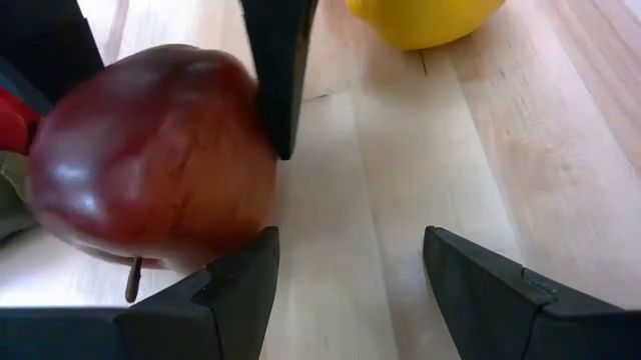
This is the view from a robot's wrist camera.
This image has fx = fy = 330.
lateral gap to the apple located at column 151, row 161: left: 0.053 meters
